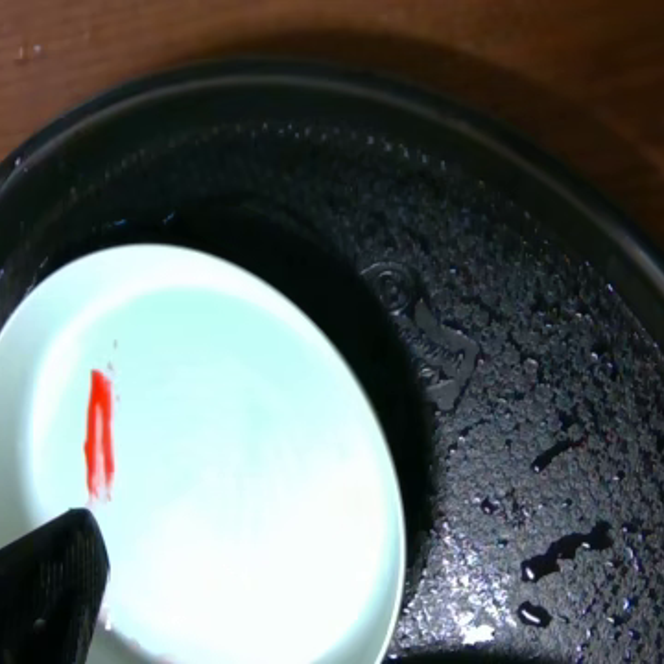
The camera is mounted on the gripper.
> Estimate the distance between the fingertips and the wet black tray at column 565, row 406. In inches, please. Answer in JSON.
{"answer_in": 4.0}
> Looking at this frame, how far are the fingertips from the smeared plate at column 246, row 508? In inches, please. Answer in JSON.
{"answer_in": 5.4}
